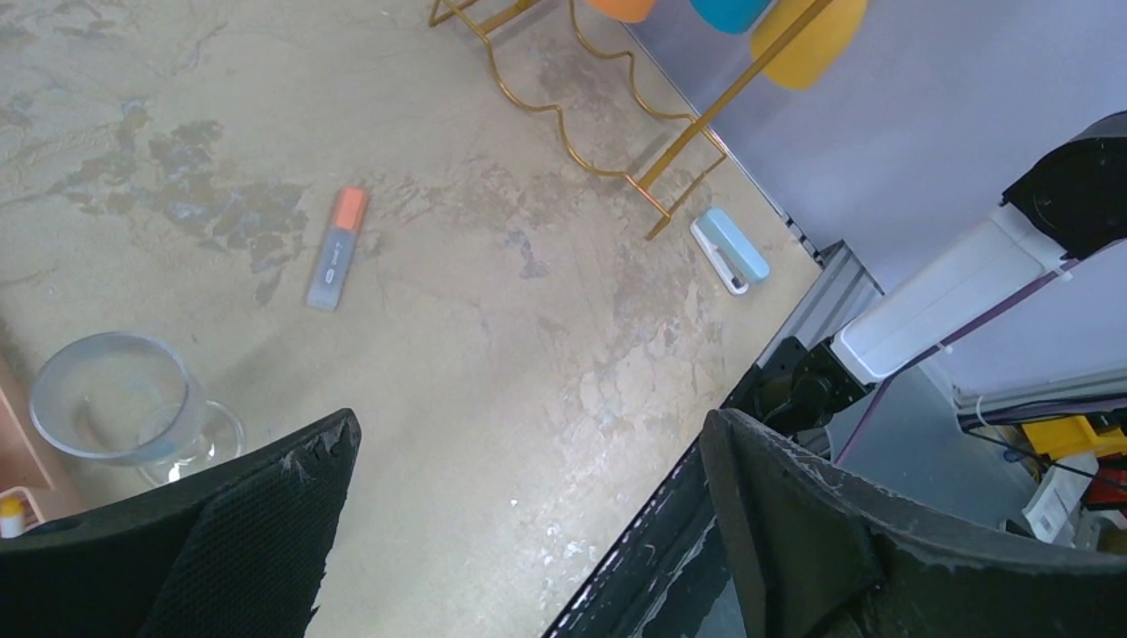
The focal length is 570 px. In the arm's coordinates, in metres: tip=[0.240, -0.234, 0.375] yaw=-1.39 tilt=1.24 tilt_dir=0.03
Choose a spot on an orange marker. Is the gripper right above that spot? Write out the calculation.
Orange marker: pixel (338, 246)
Spot straight below the gripper: (374, 508)
Error right in the picture ≈ -0.059 m
Error up in the picture ≈ 0.213 m
Picture right, in the arm's axes = (cos(yaw), sin(yaw)) = (cos(-1.39), sin(-1.39)) = (0.180, -0.984)
Picture up, in the arm's axes = (-sin(yaw), cos(yaw)) = (0.984, 0.180)
Move = error right × picture right + error up × picture up = -0.059 × (0.180, -0.984) + 0.213 × (0.984, 0.180) = (0.199, 0.096) m
Target = tip + move = (0.240, -0.234) + (0.199, 0.096) = (0.439, -0.138) m
Length of the move = √(0.199² + 0.096²) = 0.221 m
Lined up (within 0.02 m)? 0.221 ≥ 0.02, so no
